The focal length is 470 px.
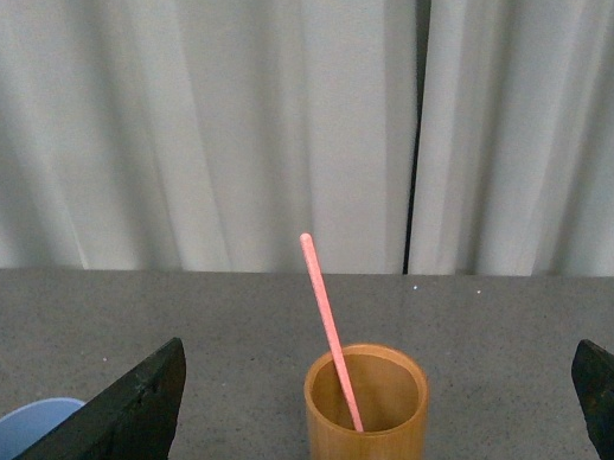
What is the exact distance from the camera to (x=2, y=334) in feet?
1.882

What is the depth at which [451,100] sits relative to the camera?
522mm

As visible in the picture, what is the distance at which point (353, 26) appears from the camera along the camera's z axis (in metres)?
0.496

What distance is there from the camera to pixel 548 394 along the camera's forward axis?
0.444 meters

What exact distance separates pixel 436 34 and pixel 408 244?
274 millimetres

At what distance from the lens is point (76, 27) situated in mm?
546

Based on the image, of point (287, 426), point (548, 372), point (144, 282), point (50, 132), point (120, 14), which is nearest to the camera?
point (287, 426)

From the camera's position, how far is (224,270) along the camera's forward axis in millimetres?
678

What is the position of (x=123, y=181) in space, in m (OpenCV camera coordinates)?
(-0.244, -0.064, 0.646)

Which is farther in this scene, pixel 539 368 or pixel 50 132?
pixel 50 132

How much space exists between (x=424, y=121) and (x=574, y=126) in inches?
7.23

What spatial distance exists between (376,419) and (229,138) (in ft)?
1.209

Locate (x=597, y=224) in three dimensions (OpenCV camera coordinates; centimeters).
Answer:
(39.3, -0.7, 61.5)

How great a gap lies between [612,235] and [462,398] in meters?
0.340

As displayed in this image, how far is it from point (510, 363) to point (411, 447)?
25.2cm

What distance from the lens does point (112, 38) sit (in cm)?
56.8

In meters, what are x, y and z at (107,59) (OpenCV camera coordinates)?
(-0.236, -0.202, 0.577)

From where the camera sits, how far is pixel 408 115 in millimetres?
559

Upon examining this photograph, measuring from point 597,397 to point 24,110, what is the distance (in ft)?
2.288

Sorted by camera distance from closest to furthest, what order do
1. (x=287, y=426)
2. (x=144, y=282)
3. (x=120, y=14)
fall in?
(x=287, y=426), (x=120, y=14), (x=144, y=282)

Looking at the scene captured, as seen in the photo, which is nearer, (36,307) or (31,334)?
(31,334)

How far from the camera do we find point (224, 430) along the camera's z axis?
42.8 centimetres

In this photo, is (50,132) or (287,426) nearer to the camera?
(287,426)
